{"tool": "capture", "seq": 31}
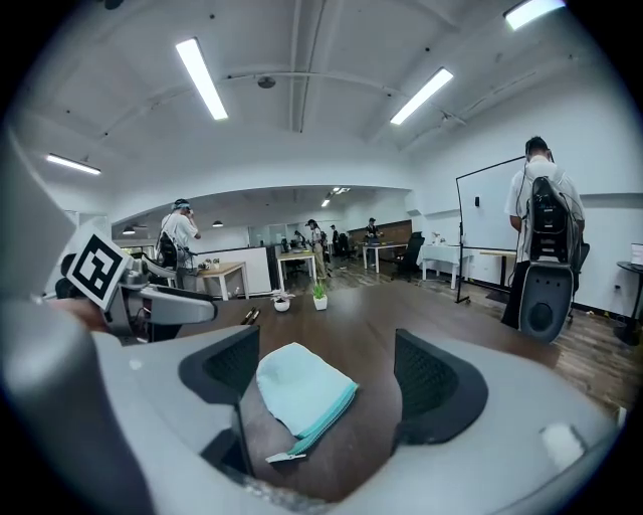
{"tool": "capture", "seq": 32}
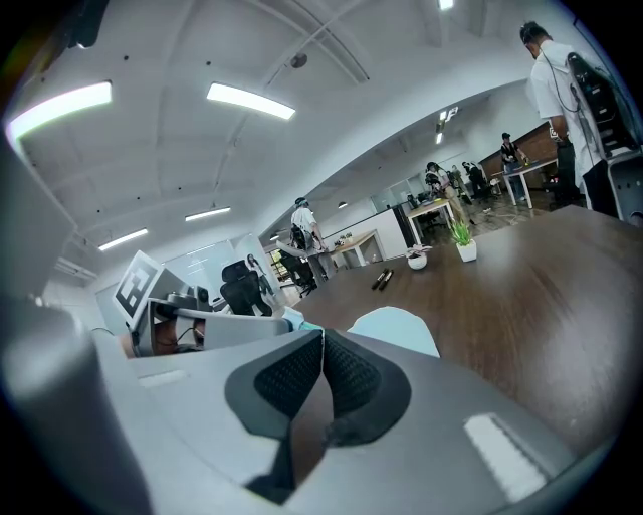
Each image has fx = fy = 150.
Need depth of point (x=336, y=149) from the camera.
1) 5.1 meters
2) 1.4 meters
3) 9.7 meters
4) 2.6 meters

4) 2.6 meters

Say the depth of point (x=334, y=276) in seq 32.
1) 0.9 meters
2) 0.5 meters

1) 0.9 meters

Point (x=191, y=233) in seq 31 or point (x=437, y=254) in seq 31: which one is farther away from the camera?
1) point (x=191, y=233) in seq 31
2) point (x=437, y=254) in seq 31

2) point (x=437, y=254) in seq 31

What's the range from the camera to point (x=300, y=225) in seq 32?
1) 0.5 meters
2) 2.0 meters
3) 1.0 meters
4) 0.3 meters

2) 2.0 meters

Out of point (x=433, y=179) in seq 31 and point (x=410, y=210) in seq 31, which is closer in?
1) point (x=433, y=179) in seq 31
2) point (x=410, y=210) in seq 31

1) point (x=433, y=179) in seq 31

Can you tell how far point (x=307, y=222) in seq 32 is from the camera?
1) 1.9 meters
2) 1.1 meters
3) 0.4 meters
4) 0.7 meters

1) 1.9 meters

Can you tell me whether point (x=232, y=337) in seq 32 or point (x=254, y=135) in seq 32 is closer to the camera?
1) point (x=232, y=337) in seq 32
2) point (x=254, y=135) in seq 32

1) point (x=232, y=337) in seq 32

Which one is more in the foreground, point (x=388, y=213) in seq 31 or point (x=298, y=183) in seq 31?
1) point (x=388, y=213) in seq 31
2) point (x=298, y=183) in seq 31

2) point (x=298, y=183) in seq 31

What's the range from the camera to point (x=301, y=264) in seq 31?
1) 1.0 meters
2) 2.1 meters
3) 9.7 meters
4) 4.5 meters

4) 4.5 meters

